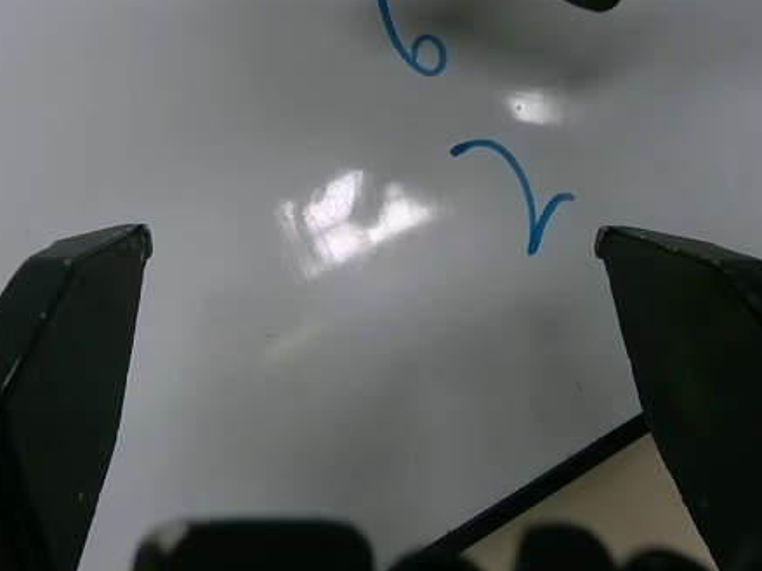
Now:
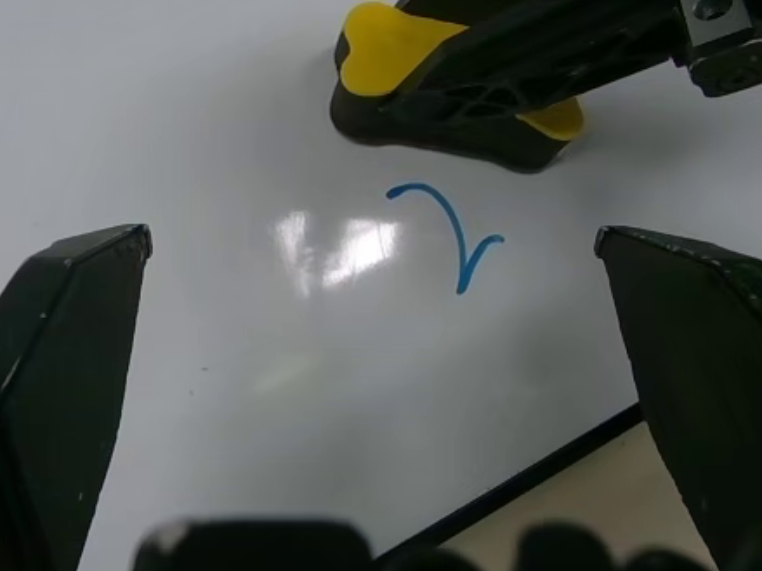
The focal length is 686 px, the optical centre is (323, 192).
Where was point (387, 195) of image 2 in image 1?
[452, 152]
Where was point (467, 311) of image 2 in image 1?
[533, 276]
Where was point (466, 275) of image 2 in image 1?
[536, 234]
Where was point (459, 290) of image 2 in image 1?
[529, 251]
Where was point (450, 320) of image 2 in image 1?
[518, 282]
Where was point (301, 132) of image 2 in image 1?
[358, 88]
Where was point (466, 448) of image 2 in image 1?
[538, 414]
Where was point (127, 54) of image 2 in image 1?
[174, 7]
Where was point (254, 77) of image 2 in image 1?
[307, 30]
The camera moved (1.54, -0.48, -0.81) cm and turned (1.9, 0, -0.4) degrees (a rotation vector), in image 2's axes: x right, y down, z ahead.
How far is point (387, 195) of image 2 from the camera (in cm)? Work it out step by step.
Match in image 1: (452, 152)
Lens distortion: small
With the camera's turn undone = (452, 152) rotated by (-1.9, 0, 0.4) degrees = (452, 176)
Shift in x = 452 - 387 = 65 px
Pixels from centre = 452 - 323 = 129 px
Depth = (focal length * move right - pixels from centre * move ahead) / shift = (686 * 1.54 - 129 * (-0.81)) / 65 = (1056.44 - (-104.49)) / 65 = 1160.93 / 65 = 17.9 cm
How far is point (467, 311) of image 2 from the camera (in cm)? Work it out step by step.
Match in image 1: (533, 276)
Lens distortion: small
With the camera's turn undone = (533, 276) rotated by (-1.9, 0, 0.4) degrees = (533, 301)
Shift in x = 533 - 467 = 66 px
Pixels from centre = 533 - 323 = 210 px
Depth = (focal length * move right - pixels from centre * move ahead) / shift = (686 * 1.54 - 210 * (-0.81)) / 66 = (1056.44 - (-170.1)) / 66 = 1226.54 / 66 = 18.6 cm
